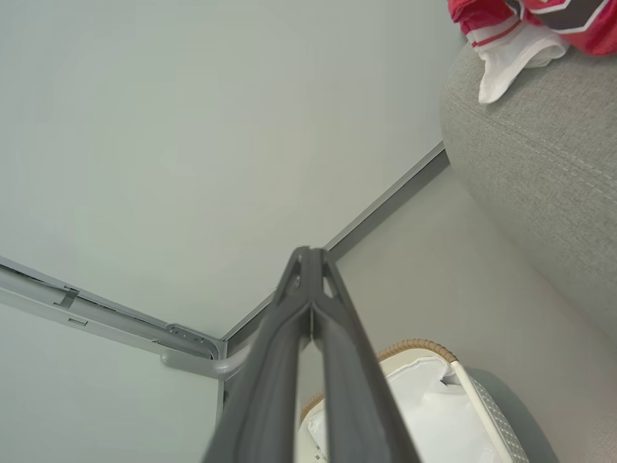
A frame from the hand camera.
which one closer to camera, the spot at pixel (x=450, y=290) or the spot at pixel (x=499, y=351)?
A. the spot at pixel (x=450, y=290)
B. the spot at pixel (x=499, y=351)
Answer:
B. the spot at pixel (x=499, y=351)
From the camera, how far is the spot at pixel (x=24, y=417)?
A. 5 cm
B. 11 cm
C. 49 cm
D. 23 cm
Answer:
C. 49 cm
What's the distance from my viewpoint to the spot at pixel (x=177, y=79)?
A. 52 cm
B. 100 cm
Answer:
A. 52 cm
The spot at pixel (x=526, y=315) — depth?
A. 77 cm
B. 46 cm
Answer:
B. 46 cm
Please tell me whether the spot at pixel (x=93, y=247) or the spot at pixel (x=256, y=130) is farther from the camera.
A. the spot at pixel (x=93, y=247)
B. the spot at pixel (x=256, y=130)
Answer:
A. the spot at pixel (x=93, y=247)
